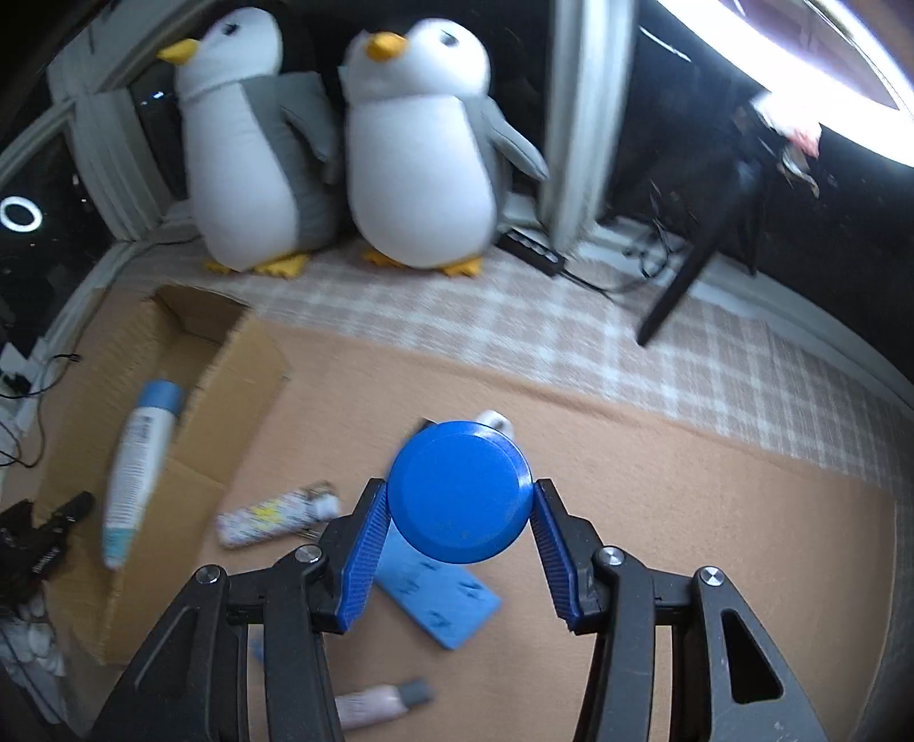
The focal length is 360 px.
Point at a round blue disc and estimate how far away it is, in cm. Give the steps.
Position in the image: (461, 483)
Endpoints: (387, 492), (532, 492)
Size in the image = 532 - 387 = 145 px
Physical size ~ 4.6 cm
Depth = focal length * physical size / size in the image = 360 * 4.6 / 145 = 11.4 cm
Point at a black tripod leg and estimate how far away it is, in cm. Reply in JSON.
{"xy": [721, 217], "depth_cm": 15.8}
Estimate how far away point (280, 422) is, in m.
0.217
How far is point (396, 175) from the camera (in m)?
0.201
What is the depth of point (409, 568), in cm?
16.3
